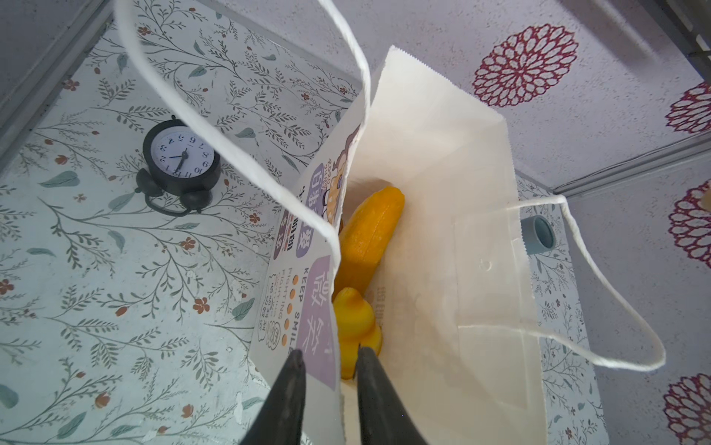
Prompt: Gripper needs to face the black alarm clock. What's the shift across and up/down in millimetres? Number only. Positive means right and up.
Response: [-194, 9]

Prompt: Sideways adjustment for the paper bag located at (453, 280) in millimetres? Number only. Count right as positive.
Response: 92

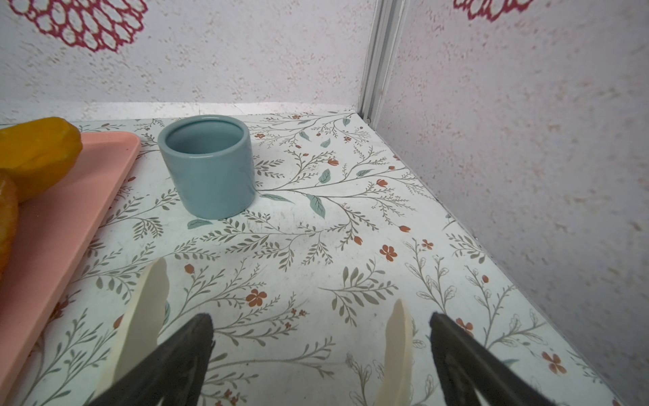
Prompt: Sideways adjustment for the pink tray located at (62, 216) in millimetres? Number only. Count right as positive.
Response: -241

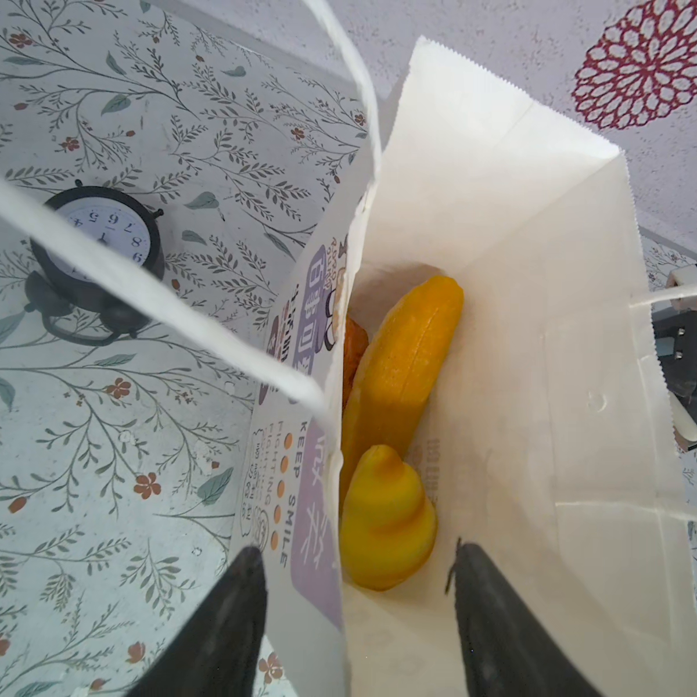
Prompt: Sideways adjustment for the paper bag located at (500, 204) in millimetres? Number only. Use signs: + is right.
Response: 72

